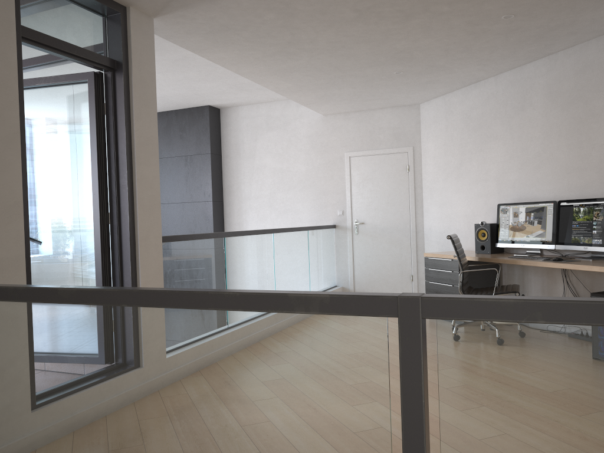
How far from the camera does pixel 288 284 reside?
6.11 meters

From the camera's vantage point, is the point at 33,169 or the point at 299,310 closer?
the point at 299,310

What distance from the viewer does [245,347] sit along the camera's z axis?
54.5 inches

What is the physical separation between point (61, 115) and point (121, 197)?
2.39 feet

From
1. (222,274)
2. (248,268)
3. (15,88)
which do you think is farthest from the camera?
(248,268)

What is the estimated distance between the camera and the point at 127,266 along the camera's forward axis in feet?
11.8

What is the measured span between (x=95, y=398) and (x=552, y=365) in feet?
4.19

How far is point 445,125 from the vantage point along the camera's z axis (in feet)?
21.7

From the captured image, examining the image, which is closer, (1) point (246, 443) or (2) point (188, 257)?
(1) point (246, 443)

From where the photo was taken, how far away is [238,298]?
1.36m

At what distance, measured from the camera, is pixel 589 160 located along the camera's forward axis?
4.72 m

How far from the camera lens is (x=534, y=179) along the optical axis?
5.32m

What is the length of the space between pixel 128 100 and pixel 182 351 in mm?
2621

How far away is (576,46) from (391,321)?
3309mm

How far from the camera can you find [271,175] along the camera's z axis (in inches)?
315

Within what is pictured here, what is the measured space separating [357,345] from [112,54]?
312cm

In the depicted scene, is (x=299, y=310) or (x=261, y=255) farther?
(x=261, y=255)

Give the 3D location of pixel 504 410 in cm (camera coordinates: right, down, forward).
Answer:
(44, 40, 114)

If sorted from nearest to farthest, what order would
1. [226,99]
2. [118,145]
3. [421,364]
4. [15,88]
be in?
[421,364] < [15,88] < [118,145] < [226,99]

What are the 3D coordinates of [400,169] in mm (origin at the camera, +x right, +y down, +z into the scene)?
(1355, -786, 7219)

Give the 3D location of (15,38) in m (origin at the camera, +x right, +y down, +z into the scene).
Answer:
(-1.52, -1.00, 2.78)

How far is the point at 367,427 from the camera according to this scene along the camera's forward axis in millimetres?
1258

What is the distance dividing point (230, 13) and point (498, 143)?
3.38 m
